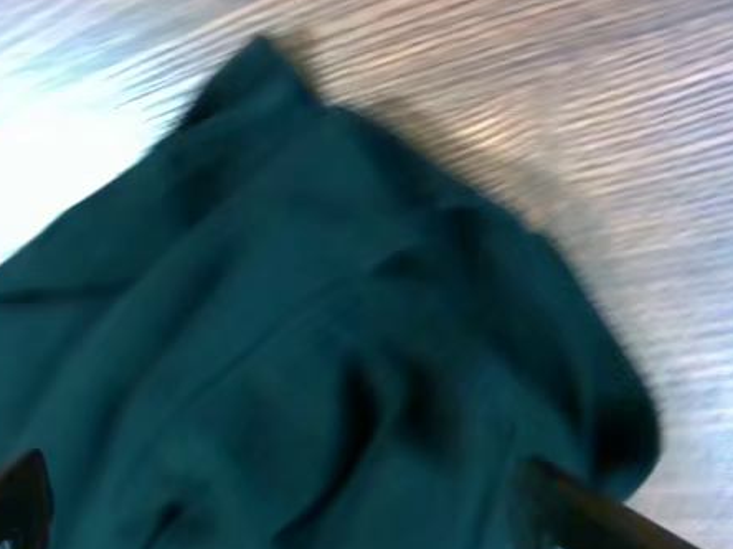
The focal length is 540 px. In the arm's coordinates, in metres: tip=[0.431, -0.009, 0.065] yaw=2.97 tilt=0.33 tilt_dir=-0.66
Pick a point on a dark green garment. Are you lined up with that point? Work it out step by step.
Dark green garment: at (284, 343)
Spot straight below the gripper: (352, 347)
Gap right in the image ~ -0.020 m
Gap up in the image ~ -0.001 m
Image right, in the arm's axes = (cos(yaw), sin(yaw)) = (cos(2.97), sin(2.97)) = (-0.985, 0.171)
Image up, in the arm's axes = (-sin(yaw), cos(yaw)) = (-0.171, -0.985)
Move = gap right * image right + gap up * image up = -0.020 * (-0.985, 0.171) + (-0.001) * (-0.171, -0.985) = (0.020, -0.002) m
New position = tip + move = (0.431, -0.009) + (0.020, -0.002) = (0.451, -0.011) m
Distance to move = sqrt(0.020**2 + (-0.002)**2) = 0.02010 m
Lined up (within 0.02 m)? 0.02010 >= 0.02, so no
